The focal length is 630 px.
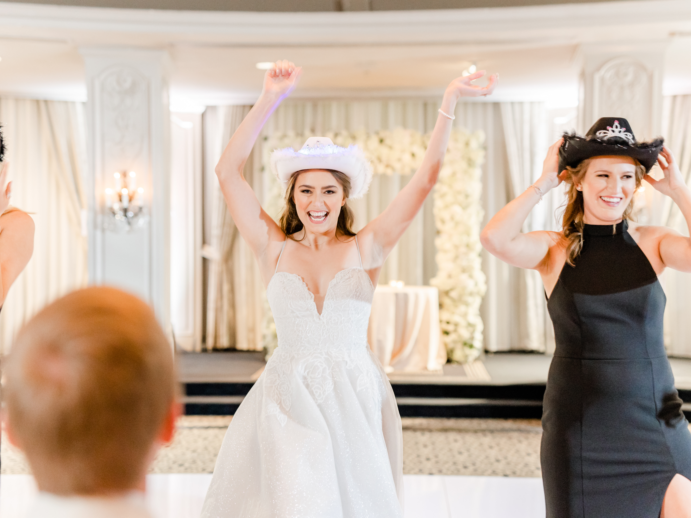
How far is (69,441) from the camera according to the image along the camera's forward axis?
0.82 m

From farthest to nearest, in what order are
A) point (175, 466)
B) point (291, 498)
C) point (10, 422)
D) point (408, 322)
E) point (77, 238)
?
point (77, 238) → point (408, 322) → point (175, 466) → point (291, 498) → point (10, 422)

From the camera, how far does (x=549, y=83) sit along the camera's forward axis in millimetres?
7623

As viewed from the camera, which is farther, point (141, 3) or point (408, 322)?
point (408, 322)

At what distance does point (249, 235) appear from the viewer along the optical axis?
2.54 m

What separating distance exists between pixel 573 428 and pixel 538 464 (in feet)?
8.96

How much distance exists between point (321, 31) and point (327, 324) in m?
3.89

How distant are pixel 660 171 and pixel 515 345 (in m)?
3.48

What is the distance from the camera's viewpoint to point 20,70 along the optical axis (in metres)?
6.87

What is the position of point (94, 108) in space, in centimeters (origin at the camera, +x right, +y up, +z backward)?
(-233, 140, -586)

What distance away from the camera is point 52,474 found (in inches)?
33.1

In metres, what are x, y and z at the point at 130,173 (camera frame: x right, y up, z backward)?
(-2.01, 0.80, -5.90)

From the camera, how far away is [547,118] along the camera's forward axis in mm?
8610

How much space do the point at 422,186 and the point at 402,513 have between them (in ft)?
3.98

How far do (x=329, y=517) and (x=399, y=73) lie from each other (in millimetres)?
5865

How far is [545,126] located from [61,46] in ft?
19.6

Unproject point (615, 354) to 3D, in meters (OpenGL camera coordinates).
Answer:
(0.92, -0.33, -2.16)

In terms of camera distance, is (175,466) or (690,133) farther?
(690,133)

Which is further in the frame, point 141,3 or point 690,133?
point 690,133

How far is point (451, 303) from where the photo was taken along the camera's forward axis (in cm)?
779

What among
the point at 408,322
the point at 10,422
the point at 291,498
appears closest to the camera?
the point at 10,422

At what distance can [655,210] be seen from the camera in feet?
18.7

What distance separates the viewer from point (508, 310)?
28.4ft
